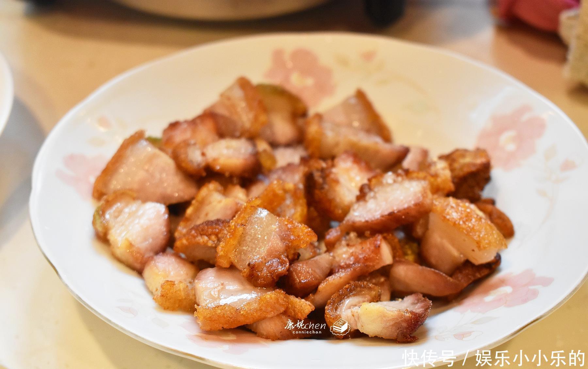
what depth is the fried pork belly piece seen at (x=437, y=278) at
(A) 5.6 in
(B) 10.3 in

B

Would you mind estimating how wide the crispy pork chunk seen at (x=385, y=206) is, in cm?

2.1 cm

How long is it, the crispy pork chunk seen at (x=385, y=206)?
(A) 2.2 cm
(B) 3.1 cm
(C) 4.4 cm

C

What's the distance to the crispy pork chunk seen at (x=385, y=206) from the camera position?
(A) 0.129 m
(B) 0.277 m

B

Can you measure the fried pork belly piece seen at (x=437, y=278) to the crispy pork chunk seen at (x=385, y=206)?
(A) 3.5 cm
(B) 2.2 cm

A

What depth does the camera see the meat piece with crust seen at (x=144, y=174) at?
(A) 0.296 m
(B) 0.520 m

A

